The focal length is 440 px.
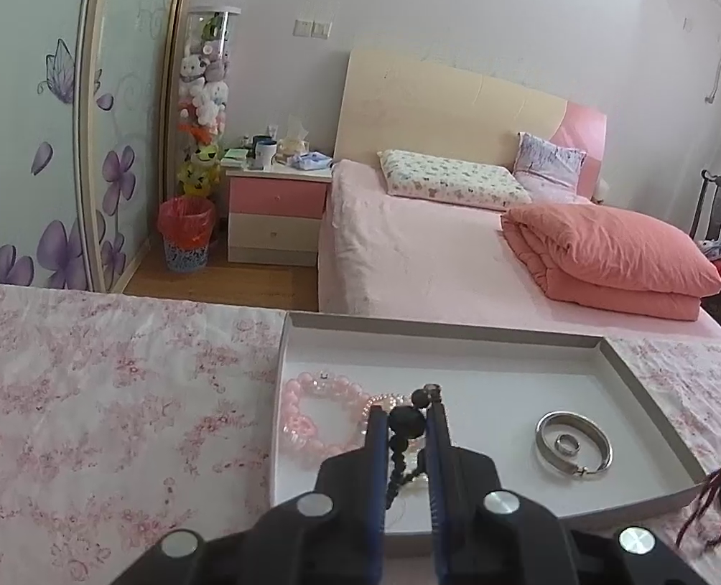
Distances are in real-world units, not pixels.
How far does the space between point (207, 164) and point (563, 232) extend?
158.3 cm

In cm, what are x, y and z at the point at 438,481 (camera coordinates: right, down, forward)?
(1.5, 3.9, 8.3)

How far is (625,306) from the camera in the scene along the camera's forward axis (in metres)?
1.22

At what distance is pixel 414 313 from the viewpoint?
107.9cm

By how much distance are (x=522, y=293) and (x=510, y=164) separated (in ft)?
4.03

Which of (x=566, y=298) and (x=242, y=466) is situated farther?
(x=566, y=298)

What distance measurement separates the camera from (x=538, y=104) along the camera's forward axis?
2.10m

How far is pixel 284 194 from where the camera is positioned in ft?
6.34

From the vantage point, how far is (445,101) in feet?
6.76

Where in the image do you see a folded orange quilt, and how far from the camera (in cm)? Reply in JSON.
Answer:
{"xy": [610, 260], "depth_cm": 116.0}

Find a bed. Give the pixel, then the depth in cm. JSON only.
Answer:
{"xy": [431, 253], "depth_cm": 139.0}

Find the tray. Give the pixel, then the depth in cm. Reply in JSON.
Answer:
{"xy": [646, 397], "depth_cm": 34.4}

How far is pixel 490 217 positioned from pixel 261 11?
1.50 metres

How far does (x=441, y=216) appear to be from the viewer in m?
1.69

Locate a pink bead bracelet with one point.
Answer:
(316,418)

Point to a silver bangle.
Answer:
(574, 443)

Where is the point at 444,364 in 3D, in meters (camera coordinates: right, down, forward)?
(0.077, 0.066, 0.398)

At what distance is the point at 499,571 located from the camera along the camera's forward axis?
60mm

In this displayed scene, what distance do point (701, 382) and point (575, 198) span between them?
78.19 inches

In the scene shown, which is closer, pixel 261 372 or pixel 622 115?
pixel 261 372

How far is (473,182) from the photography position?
187.7 centimetres

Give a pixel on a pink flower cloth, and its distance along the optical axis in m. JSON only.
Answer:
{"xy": [50, 418], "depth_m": 0.268}

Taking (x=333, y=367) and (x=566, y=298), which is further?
(x=566, y=298)
